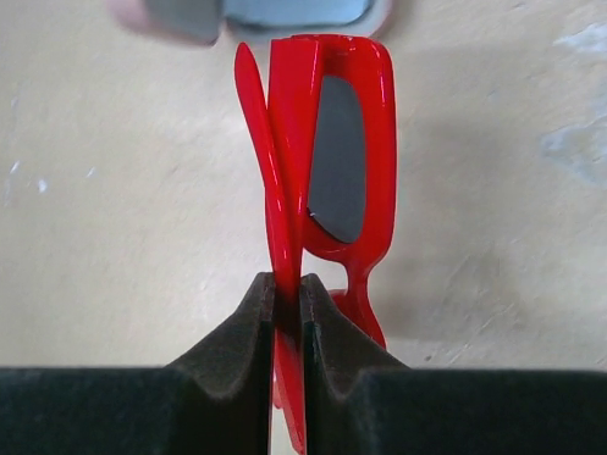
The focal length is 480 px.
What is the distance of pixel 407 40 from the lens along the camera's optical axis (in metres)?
0.19

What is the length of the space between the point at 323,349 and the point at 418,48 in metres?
0.14

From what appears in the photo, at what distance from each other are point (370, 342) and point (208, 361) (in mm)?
31

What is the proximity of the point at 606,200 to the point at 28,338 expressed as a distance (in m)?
0.33

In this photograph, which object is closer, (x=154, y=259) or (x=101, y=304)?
(x=154, y=259)

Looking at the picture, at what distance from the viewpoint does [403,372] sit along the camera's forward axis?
0.03 meters

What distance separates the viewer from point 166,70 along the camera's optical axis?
22.7 cm

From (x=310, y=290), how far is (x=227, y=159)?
0.386ft

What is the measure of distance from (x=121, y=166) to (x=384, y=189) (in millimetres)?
163

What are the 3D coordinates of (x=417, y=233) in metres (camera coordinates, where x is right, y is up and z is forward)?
(0.048, -0.003, 0.205)

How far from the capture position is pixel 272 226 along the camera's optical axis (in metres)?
0.13

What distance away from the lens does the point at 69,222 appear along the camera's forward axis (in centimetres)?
26.8

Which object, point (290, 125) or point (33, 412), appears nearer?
point (33, 412)

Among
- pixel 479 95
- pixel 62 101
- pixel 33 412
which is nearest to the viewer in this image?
pixel 33 412

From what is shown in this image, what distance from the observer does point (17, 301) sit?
11.72 inches

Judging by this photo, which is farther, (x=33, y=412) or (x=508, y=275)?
(x=508, y=275)

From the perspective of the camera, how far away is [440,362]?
0.21 metres

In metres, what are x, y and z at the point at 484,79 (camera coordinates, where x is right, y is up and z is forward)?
(0.069, 0.056, 0.184)

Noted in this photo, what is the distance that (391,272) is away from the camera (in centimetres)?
21.3

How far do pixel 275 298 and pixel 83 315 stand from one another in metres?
0.20

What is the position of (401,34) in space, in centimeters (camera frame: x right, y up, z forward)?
(3.8, 7.6, 19.0)

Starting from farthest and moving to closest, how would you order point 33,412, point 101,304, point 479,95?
point 101,304 → point 479,95 → point 33,412

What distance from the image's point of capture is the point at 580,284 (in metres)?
0.19
